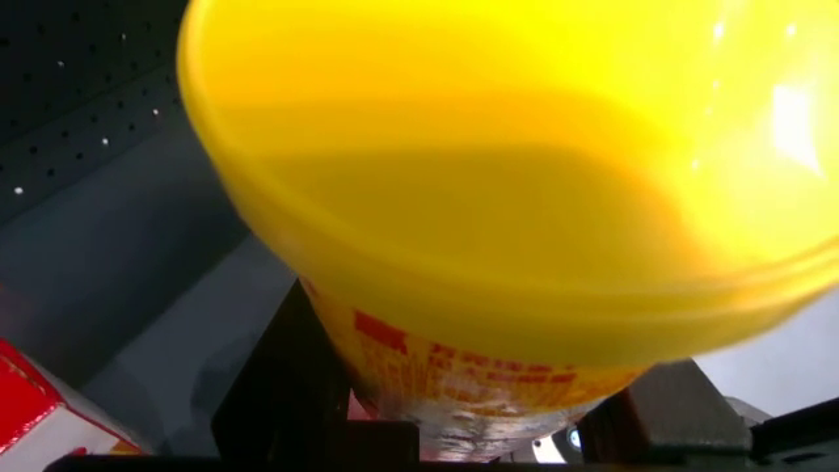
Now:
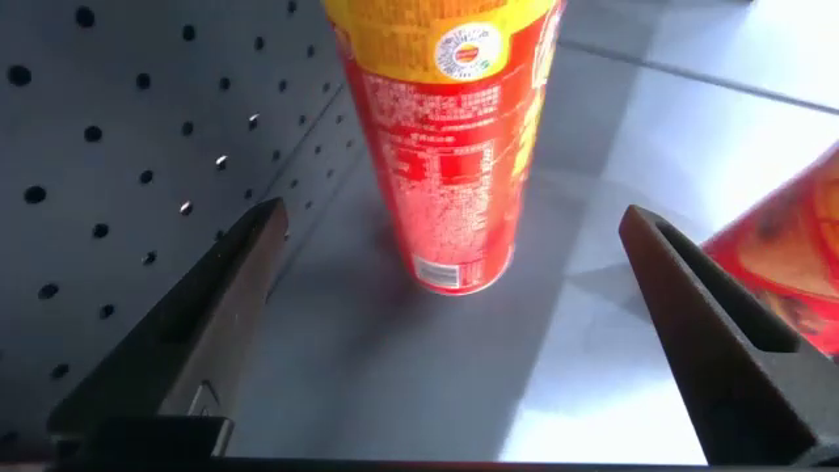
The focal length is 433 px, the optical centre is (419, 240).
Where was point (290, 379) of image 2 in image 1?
[73, 220]
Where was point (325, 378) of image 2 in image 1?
[100, 223]
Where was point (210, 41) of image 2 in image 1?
out of view
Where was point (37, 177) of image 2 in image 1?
out of view
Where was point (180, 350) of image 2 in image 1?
on the gripper
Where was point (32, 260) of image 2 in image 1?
out of view
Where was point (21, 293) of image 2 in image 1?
out of view
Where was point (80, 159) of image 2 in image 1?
out of view
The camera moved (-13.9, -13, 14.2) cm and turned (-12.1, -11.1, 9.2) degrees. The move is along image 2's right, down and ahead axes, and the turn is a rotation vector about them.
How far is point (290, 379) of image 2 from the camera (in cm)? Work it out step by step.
Match in image 1: (73, 220)
Lens distortion: small
Without the rotation = (73, 220) rotated by (12.1, 11.1, -9.2) degrees = (183, 179)
Parallax in y = 179 - 379 = -200 px
Pixels from centre = 179 - 240 = -61 px
Depth = (focal length * move down - pixels from centre * move ahead) / parallax = (433 * (-13) - (-61) * 14.2) / (-200) = (-5629 - (-866.2)) / (-200) = -4762.8 / (-200) = 23.8 cm
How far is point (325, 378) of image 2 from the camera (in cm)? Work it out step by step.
Match in image 1: (100, 223)
Lens distortion: small
Without the rotation = (100, 223) rotated by (12.1, 11.1, -9.2) degrees = (204, 177)
Parallax in y = 177 - 378 = -201 px
Pixels from centre = 177 - 240 = -63 px
Depth = (focal length * move down - pixels from centre * move ahead) / parallax = (433 * (-13) - (-63) * 14.2) / (-201) = (-5629 - (-894.6)) / (-201) = -4734.4 / (-201) = 23.6 cm
